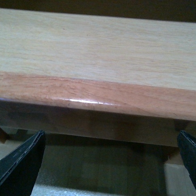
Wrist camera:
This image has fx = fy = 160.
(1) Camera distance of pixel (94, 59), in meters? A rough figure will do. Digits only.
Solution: 0.15
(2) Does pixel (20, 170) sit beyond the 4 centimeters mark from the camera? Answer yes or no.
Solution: Yes.
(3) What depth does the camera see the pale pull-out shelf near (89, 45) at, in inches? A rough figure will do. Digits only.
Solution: 6
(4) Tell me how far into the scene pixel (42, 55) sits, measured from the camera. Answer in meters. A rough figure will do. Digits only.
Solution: 0.15
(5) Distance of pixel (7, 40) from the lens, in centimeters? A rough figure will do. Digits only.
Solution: 16
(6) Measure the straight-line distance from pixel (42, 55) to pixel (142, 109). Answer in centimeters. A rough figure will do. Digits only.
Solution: 10
